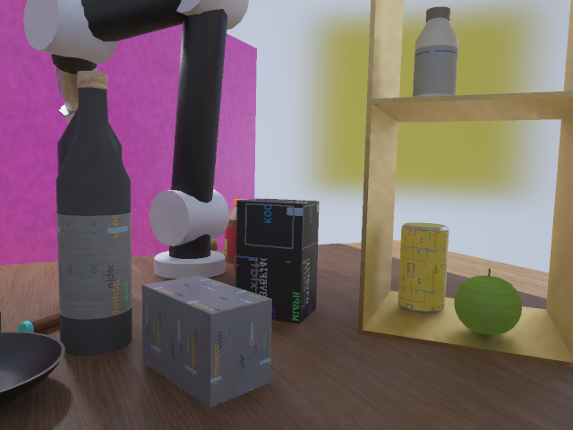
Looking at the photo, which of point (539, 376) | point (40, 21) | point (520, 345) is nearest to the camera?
point (539, 376)

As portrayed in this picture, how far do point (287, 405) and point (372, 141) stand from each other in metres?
0.32

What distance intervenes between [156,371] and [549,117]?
60.0 cm

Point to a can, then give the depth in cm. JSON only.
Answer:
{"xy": [423, 267], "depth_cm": 62.9}

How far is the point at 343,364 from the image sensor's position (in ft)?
1.56

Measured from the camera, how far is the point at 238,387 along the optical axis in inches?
15.83

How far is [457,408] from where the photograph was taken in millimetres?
393

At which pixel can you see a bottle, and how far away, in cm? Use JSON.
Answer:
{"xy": [94, 232], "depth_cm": 47.3}

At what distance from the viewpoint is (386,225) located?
0.68 metres

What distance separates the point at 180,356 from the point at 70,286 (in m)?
0.16

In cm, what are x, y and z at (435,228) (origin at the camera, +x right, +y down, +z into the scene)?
(20.6, 1.9, 62.6)

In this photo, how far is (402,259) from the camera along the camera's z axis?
0.65 metres

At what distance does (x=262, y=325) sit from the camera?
0.42 m

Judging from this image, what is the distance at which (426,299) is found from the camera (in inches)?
24.90

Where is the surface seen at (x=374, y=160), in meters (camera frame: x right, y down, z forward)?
(0.112, -0.069, 0.573)

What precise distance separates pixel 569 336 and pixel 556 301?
9.7 centimetres

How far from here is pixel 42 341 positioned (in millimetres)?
451

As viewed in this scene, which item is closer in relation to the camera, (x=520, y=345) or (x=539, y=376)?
(x=539, y=376)

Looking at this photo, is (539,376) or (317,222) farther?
(317,222)

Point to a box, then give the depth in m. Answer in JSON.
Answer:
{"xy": [279, 253], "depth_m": 0.600}
